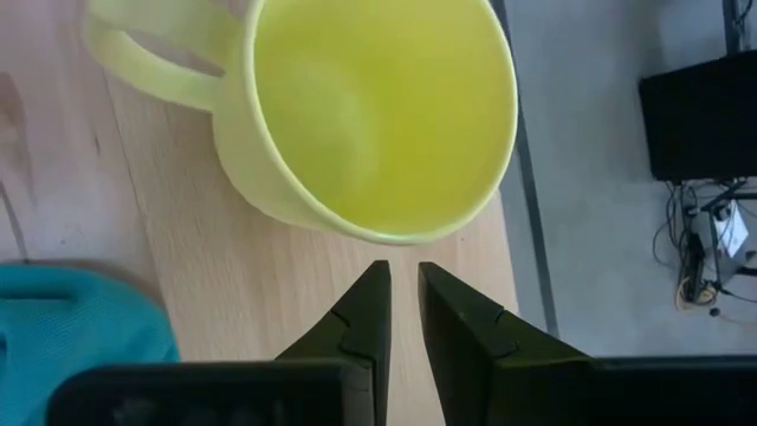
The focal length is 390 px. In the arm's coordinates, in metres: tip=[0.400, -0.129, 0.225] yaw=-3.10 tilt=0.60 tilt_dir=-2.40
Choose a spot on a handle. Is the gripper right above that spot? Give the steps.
Handle: pixel (187, 23)
Spot straight below the gripper: (314, 252)
Offset right in the image ≈ -0.058 m
Offset up in the image ≈ 0.061 m
Image right, in the arm's axes = (cos(yaw), sin(yaw)) = (cos(-3.10), sin(-3.10)) = (-0.999, -0.042)
Image up, in the arm's axes = (-sin(yaw), cos(yaw)) = (0.042, -0.999)
Move = offset right * image right + offset up * image up = -0.058 * (-0.999, -0.042) + 0.061 * (0.042, -0.999) = (0.061, -0.059) m
Goal = tip + move = (0.400, -0.129) + (0.061, -0.059) = (0.461, -0.188) m
Length of the move = sqrt(0.061^2 + (-0.059)^2) = 0.085 m
Lined up (within 0.02 m)? 0.085 >= 0.02, so no
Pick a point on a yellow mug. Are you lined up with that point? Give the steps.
Yellow mug: pixel (361, 101)
Spot straight below the gripper: (314, 252)
Offset right in the image ≈ 0.008 m
Offset up in the image ≈ 0.064 m
Image right, in the arm's axes = (cos(yaw), sin(yaw)) = (cos(-3.10), sin(-3.10)) = (-0.999, -0.042)
Image up, in the arm's axes = (-sin(yaw), cos(yaw)) = (0.042, -0.999)
Move = offset right * image right + offset up * image up = 0.008 * (-0.999, -0.042) + 0.064 * (0.042, -0.999) = (-0.005, -0.064) m
Goal = tip + move = (0.400, -0.129) + (-0.005, -0.064) = (0.395, -0.193) m
Length of the move = sqrt((-0.005)^2 + (-0.064)^2) = 0.064 m
Lined up (within 0.02 m)? 0.064 >= 0.02, so no
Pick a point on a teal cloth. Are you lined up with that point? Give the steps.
Teal cloth: pixel (79, 321)
Spot straight below the gripper: (314, 252)
Offset right in the image ≈ -0.109 m
Offset up in the image ≈ -0.045 m
Image right, in the arm's axes = (cos(yaw), sin(yaw)) = (cos(-3.10), sin(-3.10)) = (-0.999, -0.042)
Image up, in the arm's axes = (-sin(yaw), cos(yaw)) = (0.042, -0.999)
Move = offset right * image right + offset up * image up = -0.109 * (-0.999, -0.042) + (-0.045) * (0.042, -0.999) = (0.107, 0.050) m
Goal = tip + move = (0.400, -0.129) + (0.107, 0.050) = (0.507, -0.079) m
Length of the move = sqrt(0.107^2 + 0.050^2) = 0.118 m
Lined up (within 0.02 m)? 0.118 >= 0.02, so no
